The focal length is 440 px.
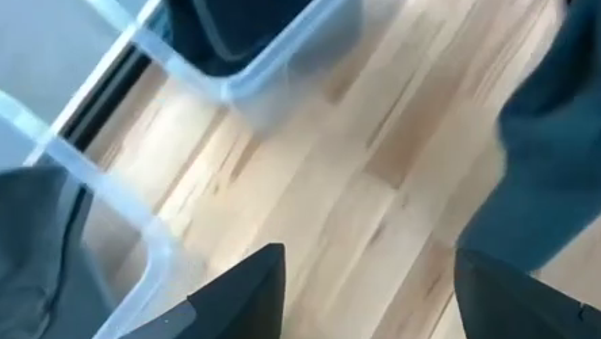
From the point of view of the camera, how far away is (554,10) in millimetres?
435

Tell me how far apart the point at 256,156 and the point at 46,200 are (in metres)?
0.174

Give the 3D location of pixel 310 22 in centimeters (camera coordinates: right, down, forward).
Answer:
(0.7, -9.4, 28.6)

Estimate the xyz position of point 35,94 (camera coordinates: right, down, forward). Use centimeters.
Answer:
(-81.2, -23.0, 143.5)

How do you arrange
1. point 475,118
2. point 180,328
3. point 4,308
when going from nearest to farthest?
1. point 180,328
2. point 4,308
3. point 475,118

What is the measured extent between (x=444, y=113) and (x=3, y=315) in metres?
0.410

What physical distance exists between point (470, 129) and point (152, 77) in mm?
316

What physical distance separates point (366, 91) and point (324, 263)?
171 mm

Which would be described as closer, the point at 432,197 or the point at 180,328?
the point at 180,328

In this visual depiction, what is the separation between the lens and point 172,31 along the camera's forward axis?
393 mm

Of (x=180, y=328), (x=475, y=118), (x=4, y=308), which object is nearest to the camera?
(x=180, y=328)

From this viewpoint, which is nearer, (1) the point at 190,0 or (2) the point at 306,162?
(1) the point at 190,0

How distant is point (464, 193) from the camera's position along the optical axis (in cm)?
39.4

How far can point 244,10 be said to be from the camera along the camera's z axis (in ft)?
1.209

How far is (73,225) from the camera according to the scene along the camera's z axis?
35.7 cm

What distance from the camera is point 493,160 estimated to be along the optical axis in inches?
15.74

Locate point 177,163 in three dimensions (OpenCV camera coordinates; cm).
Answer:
(-11.5, -0.5, 42.8)

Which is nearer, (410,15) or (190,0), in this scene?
(190,0)

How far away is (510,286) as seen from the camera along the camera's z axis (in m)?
0.078

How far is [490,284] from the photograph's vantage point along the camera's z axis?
0.083 metres

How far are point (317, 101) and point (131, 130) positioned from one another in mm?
182

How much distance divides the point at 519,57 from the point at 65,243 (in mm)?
442

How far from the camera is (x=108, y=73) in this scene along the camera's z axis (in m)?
0.445
